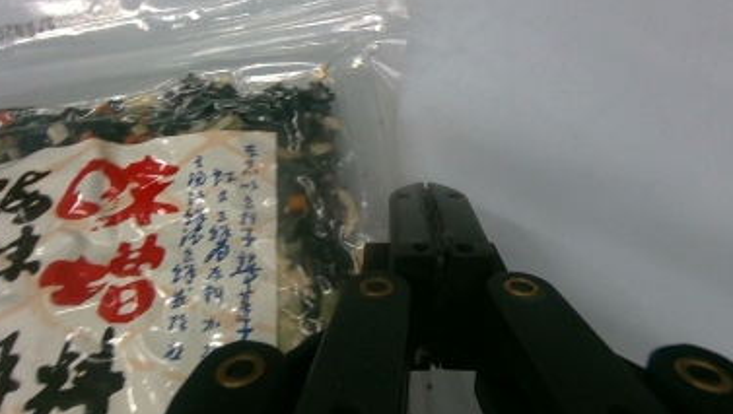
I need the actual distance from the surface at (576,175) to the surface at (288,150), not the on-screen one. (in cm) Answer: 8.9 cm
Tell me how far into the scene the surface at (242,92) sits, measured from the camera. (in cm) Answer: 13.6 cm
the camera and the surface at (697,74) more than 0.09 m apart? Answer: Yes
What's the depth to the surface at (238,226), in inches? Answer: 4.1 in
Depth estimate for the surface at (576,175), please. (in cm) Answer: 13.0 cm
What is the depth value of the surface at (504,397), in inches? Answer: 2.7 in
